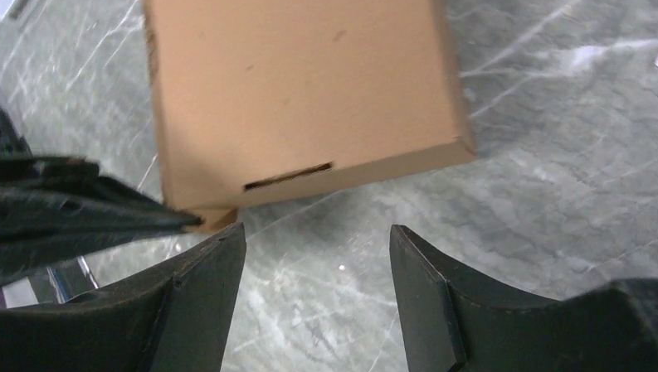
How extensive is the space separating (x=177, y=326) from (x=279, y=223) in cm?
19.0

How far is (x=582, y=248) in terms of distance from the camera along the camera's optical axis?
179mm

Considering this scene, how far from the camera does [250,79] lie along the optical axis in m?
0.206

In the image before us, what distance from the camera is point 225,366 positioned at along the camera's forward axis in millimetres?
302

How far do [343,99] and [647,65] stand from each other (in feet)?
0.472

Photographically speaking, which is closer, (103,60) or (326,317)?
(326,317)

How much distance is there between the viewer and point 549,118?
18.6 centimetres

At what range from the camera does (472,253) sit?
20.5 cm

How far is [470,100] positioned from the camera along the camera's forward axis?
0.207 m

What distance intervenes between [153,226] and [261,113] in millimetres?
111

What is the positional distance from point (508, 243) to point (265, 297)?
17.9cm

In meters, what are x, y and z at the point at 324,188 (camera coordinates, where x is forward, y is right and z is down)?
(0.236, -0.003, 0.002)

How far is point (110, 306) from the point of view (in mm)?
63

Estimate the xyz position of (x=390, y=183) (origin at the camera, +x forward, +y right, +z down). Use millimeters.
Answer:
(230, 39, -2)

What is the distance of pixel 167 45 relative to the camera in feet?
0.802

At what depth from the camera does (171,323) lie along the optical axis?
0.081 m

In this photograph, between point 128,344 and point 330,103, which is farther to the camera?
point 330,103

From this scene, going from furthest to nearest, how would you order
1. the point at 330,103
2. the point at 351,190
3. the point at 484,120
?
the point at 351,190 → the point at 484,120 → the point at 330,103

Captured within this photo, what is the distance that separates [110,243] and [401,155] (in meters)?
0.188

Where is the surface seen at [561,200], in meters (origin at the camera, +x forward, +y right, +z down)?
(0.183, 0.120, 0.008)

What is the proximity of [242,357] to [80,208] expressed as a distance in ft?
0.554

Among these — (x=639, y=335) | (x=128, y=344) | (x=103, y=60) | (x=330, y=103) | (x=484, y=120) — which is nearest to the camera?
(x=639, y=335)

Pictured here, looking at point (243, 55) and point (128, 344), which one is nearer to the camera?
point (128, 344)
